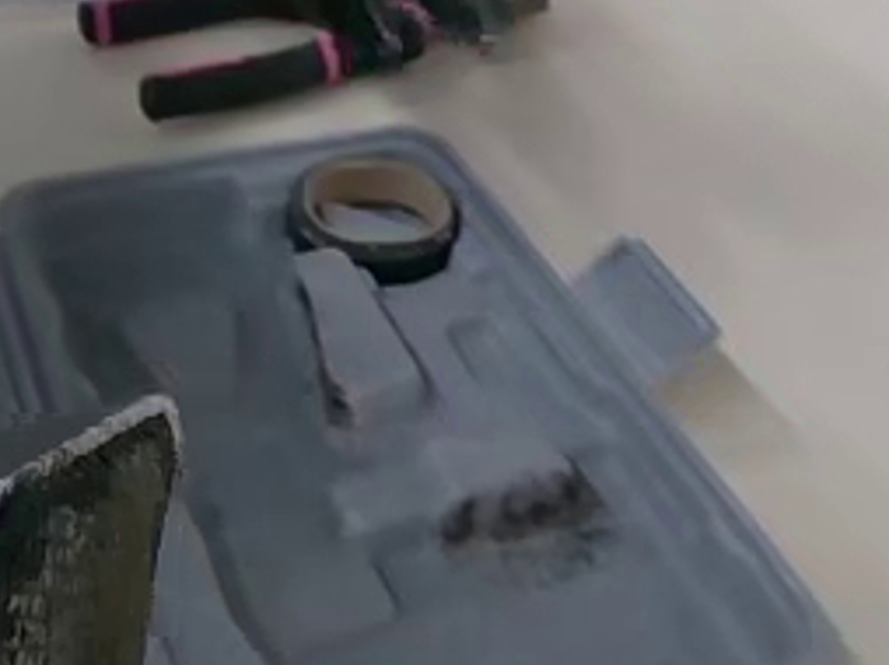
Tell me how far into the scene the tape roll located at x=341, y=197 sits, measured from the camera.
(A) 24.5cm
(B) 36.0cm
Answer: B
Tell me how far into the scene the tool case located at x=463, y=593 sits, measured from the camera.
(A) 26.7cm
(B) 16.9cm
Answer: A
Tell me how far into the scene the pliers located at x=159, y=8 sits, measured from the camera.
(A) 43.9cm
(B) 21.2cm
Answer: A
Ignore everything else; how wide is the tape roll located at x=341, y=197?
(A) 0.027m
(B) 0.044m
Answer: B
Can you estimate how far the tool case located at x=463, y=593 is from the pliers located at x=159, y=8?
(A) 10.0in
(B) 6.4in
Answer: A
